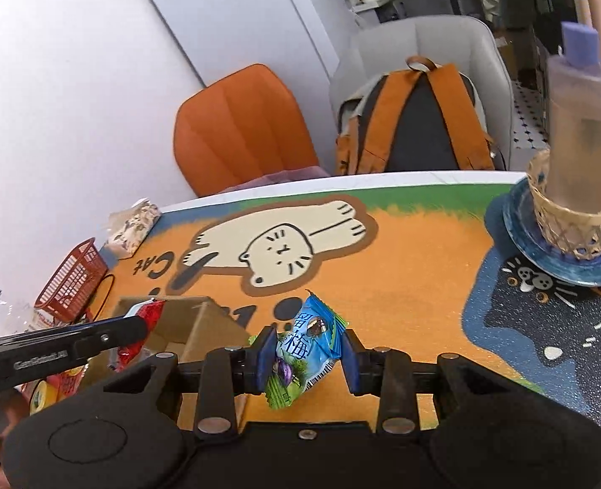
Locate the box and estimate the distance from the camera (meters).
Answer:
(202,323), 0.246 meters

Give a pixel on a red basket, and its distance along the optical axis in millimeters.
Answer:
(71, 276), 558 millimeters

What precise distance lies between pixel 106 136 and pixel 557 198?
1077 mm

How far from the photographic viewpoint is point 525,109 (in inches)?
62.83

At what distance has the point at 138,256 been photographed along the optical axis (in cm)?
62.4

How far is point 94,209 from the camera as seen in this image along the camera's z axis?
0.795 m

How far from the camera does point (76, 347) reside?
0.424 feet

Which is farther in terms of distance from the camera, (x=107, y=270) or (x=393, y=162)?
(x=107, y=270)

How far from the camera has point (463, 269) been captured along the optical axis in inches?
11.30

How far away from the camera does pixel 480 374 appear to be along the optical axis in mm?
71

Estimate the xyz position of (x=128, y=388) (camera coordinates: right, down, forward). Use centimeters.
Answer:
(-4.9, 4.0, 7.2)

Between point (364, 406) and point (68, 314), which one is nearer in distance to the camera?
point (364, 406)

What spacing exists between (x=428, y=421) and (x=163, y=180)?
1060mm

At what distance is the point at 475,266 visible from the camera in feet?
0.924

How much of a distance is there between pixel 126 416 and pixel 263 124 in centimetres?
106.1

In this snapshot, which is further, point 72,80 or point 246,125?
point 246,125

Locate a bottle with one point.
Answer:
(580, 153)

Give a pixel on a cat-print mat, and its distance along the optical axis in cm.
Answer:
[404, 276], 31.4 cm

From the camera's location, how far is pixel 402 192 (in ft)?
1.334

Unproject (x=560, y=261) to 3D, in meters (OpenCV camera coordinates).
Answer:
(0.231, 0.012, 0.208)

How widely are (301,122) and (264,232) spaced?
1.988ft
